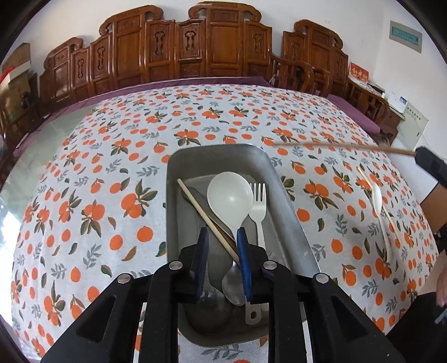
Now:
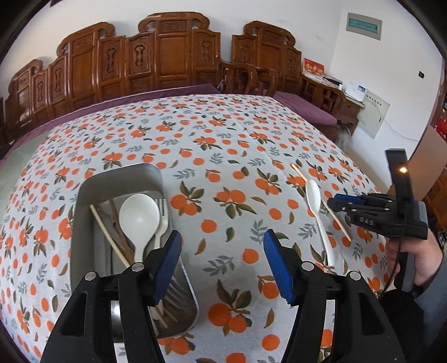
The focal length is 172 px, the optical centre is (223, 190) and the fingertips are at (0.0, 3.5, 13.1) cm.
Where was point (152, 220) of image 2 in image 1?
[247, 202]
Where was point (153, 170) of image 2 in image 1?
[257, 153]
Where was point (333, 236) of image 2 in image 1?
[389, 237]
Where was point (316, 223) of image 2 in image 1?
[379, 223]
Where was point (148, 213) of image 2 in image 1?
[242, 194]
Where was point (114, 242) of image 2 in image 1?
[211, 223]
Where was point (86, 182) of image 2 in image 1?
[176, 154]
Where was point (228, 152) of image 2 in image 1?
[305, 147]
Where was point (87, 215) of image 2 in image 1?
[171, 191]
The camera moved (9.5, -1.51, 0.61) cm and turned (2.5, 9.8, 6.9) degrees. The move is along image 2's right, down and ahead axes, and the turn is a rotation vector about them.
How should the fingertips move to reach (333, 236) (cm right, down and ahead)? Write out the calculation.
In image 1: (389, 237)
Lens distortion: too large to triangulate
Depth by eye ~ 23.0 cm
Right of the camera ~ 17.9 cm
Down from the camera ~ 7.6 cm
Offset = (right, down, depth) - fingertips = (17.9, 7.6, 23.0) - (0.0, 3.5, 13.1) = (17.9, 4.1, 9.9) cm
Between the fingers? no
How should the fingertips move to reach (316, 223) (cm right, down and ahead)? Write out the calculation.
In image 1: (379, 223)
Lens distortion: too large to triangulate
Depth by eye ~ 24.5 cm
Right of the camera ~ 15.1 cm
Down from the camera ~ 5.4 cm
Offset = (right, down, depth) - fingertips = (15.1, 5.4, 24.5) - (0.0, 3.5, 13.1) = (15.1, 1.9, 11.4) cm
Between the fingers? no
